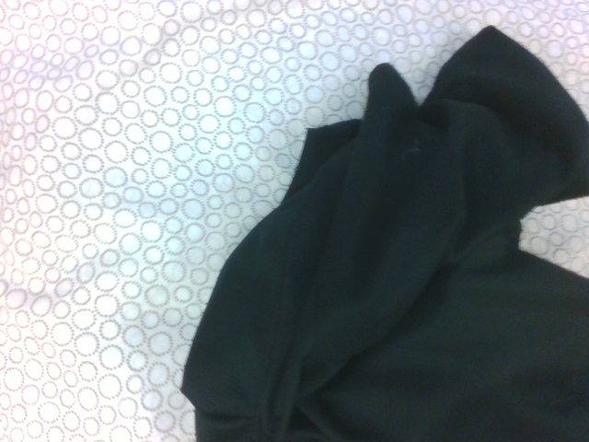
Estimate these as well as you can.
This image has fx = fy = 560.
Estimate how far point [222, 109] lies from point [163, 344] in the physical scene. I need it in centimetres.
18.8
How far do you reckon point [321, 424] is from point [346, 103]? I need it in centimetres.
24.6
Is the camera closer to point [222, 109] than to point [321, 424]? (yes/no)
no
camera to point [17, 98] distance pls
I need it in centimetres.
44.2
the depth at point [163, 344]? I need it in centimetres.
42.0
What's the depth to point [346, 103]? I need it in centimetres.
45.3
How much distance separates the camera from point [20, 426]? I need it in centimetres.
41.6
